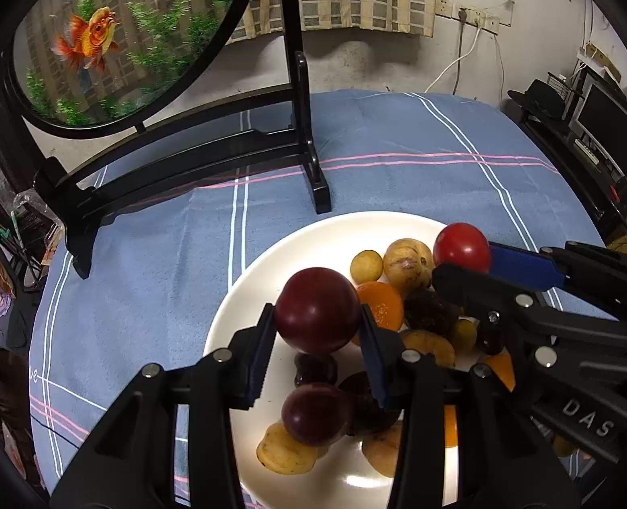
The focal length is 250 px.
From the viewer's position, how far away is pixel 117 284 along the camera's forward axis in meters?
0.213

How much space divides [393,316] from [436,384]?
0.085 metres

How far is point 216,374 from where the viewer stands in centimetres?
6.8

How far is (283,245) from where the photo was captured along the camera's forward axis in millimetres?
190

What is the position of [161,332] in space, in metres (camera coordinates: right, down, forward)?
(-0.137, 0.072, 0.184)

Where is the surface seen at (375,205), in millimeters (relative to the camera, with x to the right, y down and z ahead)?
(63, -50, 242)

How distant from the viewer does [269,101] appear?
0.203 meters

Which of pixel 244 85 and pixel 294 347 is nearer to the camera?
pixel 294 347

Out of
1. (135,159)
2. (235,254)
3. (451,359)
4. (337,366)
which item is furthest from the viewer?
(135,159)

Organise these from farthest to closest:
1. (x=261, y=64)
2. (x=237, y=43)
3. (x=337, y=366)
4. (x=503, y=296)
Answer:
(x=261, y=64)
(x=237, y=43)
(x=337, y=366)
(x=503, y=296)

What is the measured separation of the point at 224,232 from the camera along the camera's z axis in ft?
0.795

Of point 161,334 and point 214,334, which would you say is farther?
point 161,334

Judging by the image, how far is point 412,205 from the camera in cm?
23.4

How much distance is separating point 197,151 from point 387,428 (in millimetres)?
307

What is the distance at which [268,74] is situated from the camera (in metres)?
0.683

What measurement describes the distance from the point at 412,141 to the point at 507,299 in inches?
10.88

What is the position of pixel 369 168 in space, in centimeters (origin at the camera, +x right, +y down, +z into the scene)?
(6.4, -9.8, 26.6)

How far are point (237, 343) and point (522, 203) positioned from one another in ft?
1.079

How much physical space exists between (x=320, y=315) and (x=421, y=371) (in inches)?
1.81

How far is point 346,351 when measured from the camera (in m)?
0.171

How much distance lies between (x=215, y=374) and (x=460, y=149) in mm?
351

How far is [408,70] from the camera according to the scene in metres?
0.685

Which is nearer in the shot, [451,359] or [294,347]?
[294,347]
